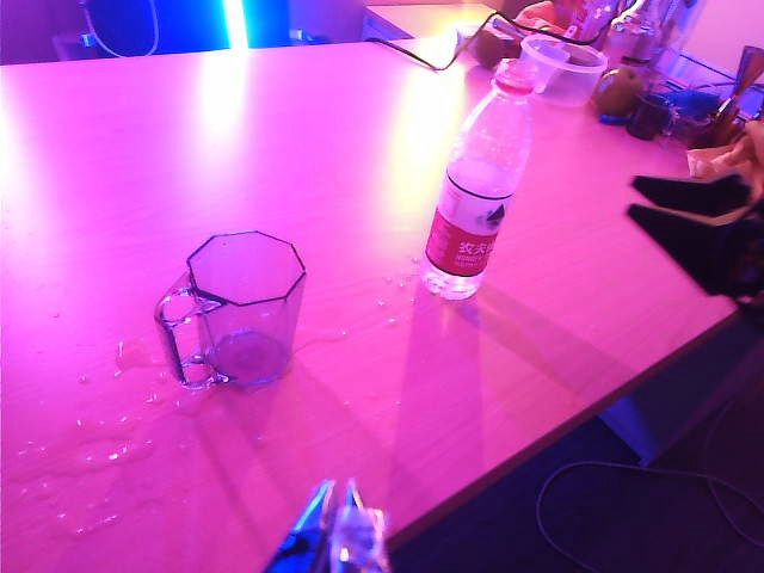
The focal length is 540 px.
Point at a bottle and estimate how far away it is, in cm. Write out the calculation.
Pixel: (490, 154)
Edges: (436, 293), (526, 61)
Apparent size = sqrt((526 - 436)^2 + (293 - 61)^2) = 249 px
True size ≈ 23.0 cm
Depth = focal length * true size / apparent size = 540 * 23.0 / 249 = 49.9 cm
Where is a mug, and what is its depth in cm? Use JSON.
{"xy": [227, 316], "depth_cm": 36.7}
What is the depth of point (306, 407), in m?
0.43
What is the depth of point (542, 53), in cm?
104.3
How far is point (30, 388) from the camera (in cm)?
40.3
